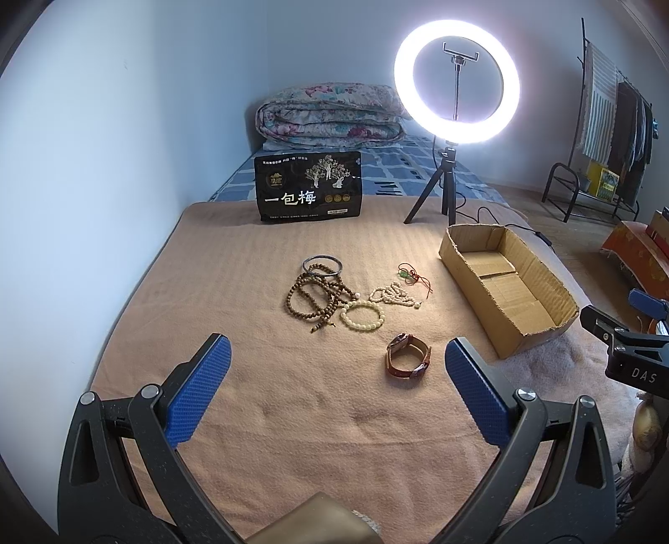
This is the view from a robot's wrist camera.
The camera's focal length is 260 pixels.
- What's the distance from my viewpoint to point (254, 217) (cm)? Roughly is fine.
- ~60cm.
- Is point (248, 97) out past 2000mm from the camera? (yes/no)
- No.
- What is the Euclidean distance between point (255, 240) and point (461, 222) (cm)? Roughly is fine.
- ~49cm.
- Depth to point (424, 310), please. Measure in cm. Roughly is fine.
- ~38cm.
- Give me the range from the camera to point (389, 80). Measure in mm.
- ~1267mm.
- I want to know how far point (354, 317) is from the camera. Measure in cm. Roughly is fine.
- ~37cm.
